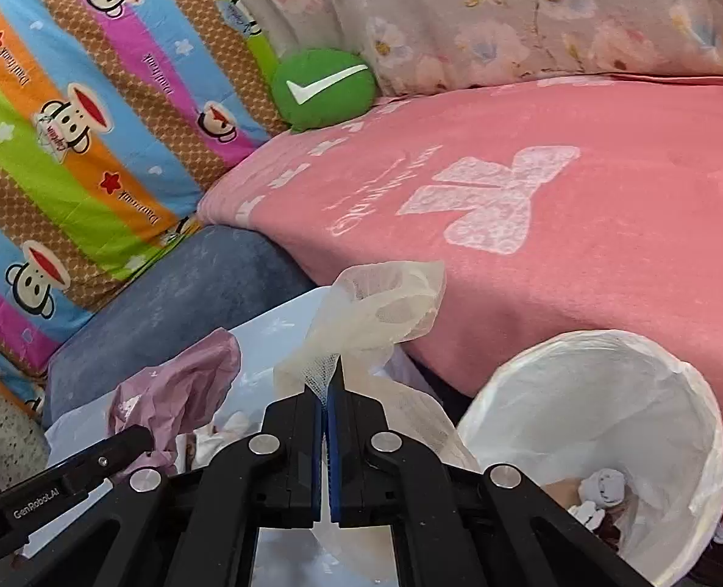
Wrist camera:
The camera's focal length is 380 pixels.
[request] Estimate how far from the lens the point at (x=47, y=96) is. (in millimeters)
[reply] 632 millimeters
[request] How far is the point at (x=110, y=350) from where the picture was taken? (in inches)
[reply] 28.2 inches
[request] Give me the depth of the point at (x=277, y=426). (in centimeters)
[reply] 9.1 centimeters
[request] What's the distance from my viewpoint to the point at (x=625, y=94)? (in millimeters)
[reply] 537 millimeters
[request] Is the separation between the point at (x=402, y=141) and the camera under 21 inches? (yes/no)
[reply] No
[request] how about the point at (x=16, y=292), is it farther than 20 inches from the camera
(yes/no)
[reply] Yes
